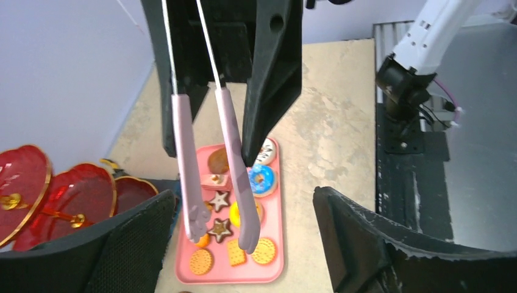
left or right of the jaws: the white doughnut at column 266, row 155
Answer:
right
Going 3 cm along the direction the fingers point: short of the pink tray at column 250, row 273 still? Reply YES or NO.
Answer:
YES
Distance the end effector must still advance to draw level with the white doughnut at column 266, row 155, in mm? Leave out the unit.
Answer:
291
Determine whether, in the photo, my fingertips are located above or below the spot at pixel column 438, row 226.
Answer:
above
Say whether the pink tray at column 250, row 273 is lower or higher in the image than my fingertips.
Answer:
lower
